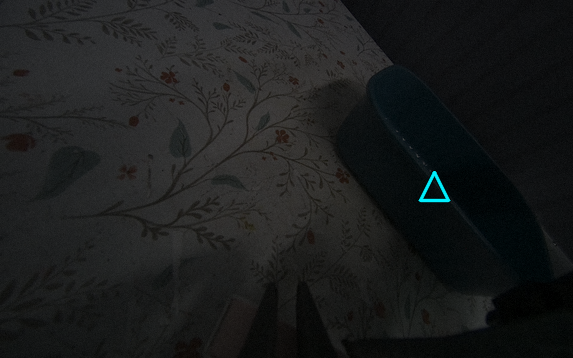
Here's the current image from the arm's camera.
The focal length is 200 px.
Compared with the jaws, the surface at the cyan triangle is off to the right.
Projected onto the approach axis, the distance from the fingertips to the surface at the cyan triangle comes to 7.6 cm.
